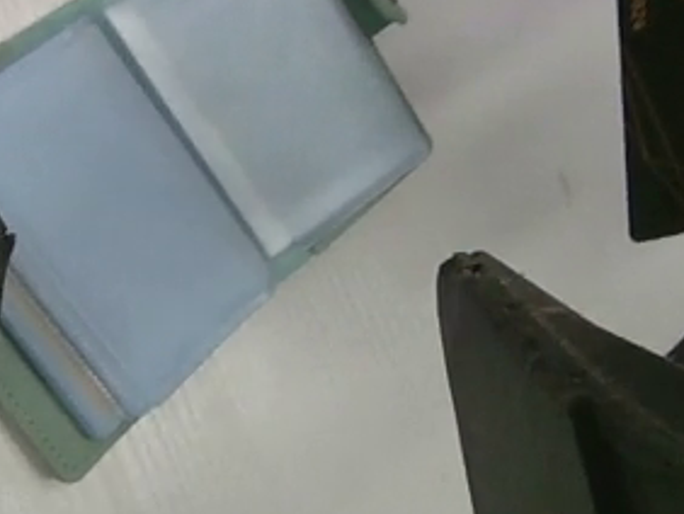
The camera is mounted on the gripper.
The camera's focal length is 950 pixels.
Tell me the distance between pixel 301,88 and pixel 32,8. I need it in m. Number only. 0.080
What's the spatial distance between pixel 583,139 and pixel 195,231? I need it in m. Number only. 0.196
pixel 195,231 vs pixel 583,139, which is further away pixel 583,139
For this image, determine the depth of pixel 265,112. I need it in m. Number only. 0.273
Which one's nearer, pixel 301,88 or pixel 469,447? pixel 469,447
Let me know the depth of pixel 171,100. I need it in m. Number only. 0.263
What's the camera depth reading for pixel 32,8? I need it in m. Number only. 0.253
